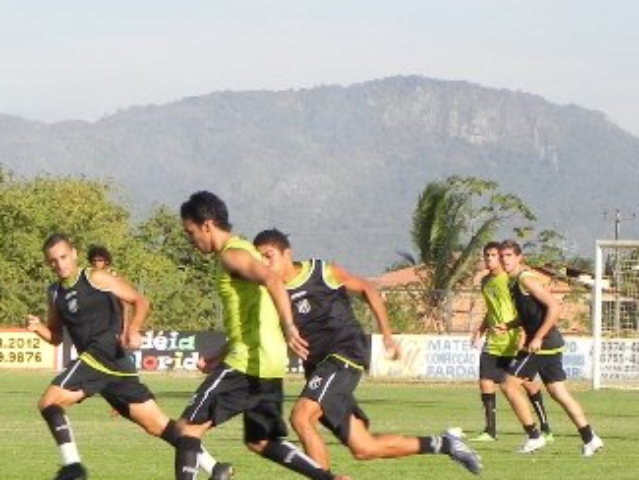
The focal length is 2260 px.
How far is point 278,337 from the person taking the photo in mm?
13495

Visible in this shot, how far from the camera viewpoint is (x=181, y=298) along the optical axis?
71.7 metres

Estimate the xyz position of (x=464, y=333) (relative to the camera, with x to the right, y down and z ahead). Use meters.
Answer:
(3.82, 2.46, 59.75)

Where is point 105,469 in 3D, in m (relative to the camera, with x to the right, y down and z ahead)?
(-1.77, 1.89, 18.59)

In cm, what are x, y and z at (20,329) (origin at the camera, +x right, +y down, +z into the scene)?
(-814, 243, 6138)

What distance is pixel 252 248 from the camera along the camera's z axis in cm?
1323

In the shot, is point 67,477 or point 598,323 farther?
point 598,323

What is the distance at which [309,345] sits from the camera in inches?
569

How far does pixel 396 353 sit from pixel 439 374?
40.4 meters

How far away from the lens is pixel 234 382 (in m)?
13.4

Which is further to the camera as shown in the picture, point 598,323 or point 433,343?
point 433,343

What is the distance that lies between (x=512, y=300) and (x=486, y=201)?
55820 mm

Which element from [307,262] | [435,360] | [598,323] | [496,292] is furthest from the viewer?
[435,360]

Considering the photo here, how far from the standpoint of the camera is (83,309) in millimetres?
16003

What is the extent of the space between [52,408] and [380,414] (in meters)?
18.0

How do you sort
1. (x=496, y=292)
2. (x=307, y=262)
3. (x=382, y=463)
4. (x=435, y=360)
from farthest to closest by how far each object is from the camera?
(x=435, y=360) > (x=496, y=292) > (x=382, y=463) > (x=307, y=262)

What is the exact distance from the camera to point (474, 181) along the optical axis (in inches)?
3031

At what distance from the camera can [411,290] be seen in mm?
61573

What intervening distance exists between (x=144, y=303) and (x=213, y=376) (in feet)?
9.88

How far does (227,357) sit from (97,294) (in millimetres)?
2766

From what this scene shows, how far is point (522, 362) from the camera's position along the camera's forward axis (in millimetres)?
22819

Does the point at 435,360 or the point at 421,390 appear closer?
the point at 421,390

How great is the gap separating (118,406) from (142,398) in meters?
0.23
